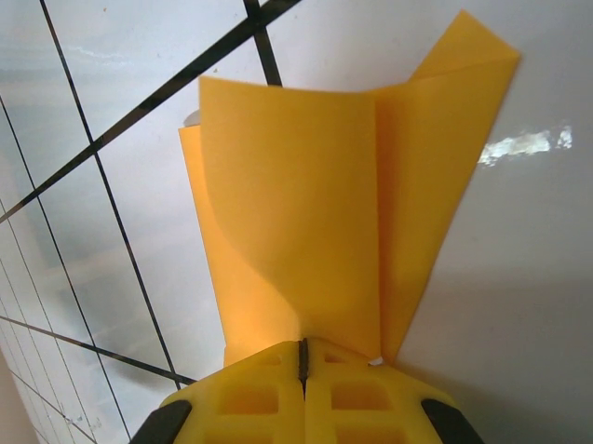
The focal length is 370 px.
(1) how much deeper in the frame is the folded paper at 306,212 than the surface at 524,68
Measure in inches.
Solution: Approx. 1 inch.
(2) Distance, the surface at 243,240 to the surface at 486,278 in inches?
Solution: Approx. 2 inches.
(3) How far is the surface at 20,117 from me, looking through this camera in inches?
Solution: Approx. 8 inches.
(4) I'm wondering how far the surface at 218,129 is from the folded paper at 306,212. Measure in inches.
Solution: Approx. 1 inch.
(5) How far away from the viewer does the surface at 147,12 sit in inches?
Solution: Approx. 4 inches.
(6) For this image, determine the depth of the surface at 218,129. Measure in inches.
Solution: Approx. 3 inches.
(7) Give me the range from the camera to the surface at 293,192. Measure in inches.
Solution: Approx. 3 inches.
